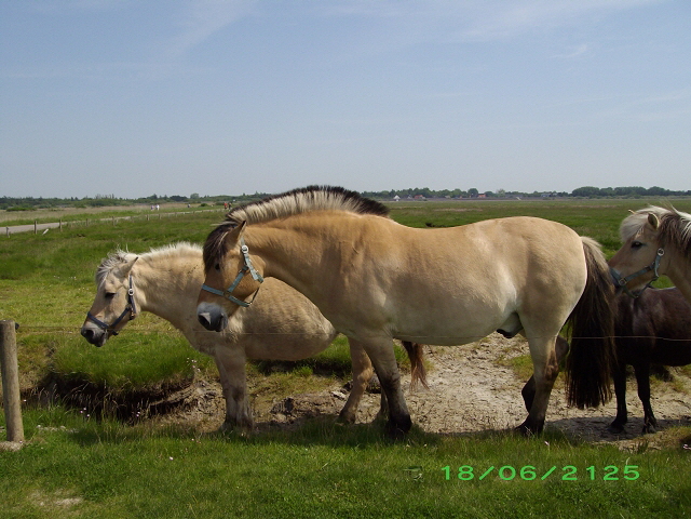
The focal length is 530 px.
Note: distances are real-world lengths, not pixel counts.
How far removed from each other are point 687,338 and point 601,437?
1.48 metres

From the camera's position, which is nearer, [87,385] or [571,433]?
[571,433]

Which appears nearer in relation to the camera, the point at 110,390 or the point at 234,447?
the point at 234,447

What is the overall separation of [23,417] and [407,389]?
4592 mm

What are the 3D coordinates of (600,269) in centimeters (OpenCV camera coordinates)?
(260, 10, 536)

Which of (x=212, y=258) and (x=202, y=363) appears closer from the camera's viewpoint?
(x=212, y=258)

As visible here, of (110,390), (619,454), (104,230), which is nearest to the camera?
(619,454)

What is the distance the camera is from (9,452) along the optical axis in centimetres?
458

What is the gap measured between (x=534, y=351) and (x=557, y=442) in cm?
85

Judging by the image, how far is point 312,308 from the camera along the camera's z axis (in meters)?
6.20

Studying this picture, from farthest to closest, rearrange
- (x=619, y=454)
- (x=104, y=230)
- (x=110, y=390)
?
(x=104, y=230)
(x=110, y=390)
(x=619, y=454)

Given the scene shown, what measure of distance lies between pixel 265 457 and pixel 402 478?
4.09 ft

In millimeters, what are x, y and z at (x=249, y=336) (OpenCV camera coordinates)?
(-1075, 868, 5910)

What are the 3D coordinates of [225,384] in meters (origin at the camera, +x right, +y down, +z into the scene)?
(-1.34, 1.38, 5.83)

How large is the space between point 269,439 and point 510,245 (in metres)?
2.96

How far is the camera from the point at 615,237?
897 inches

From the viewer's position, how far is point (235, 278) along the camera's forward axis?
4781mm

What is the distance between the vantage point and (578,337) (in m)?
5.59

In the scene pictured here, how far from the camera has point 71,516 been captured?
3.62 metres

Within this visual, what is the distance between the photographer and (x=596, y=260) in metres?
5.36

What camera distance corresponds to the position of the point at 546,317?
5.00 meters

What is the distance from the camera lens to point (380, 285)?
483cm

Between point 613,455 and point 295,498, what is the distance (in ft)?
8.70
